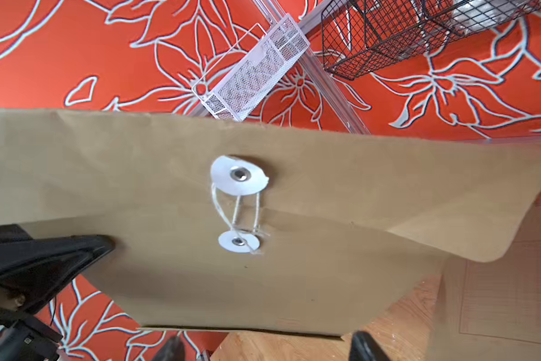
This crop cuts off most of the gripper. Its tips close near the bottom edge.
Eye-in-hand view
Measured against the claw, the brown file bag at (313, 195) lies right.
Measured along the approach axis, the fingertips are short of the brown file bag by two inches.
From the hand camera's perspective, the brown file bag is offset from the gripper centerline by one inch up.
